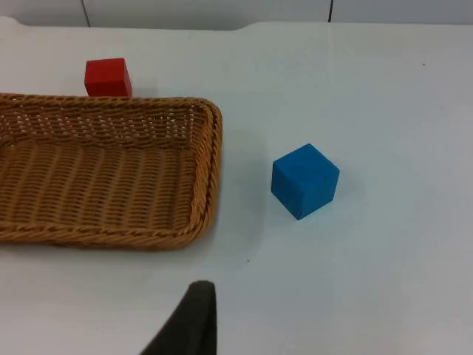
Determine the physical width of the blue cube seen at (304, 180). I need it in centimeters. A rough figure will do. 7 centimeters
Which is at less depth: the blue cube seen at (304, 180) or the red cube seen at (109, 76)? The blue cube
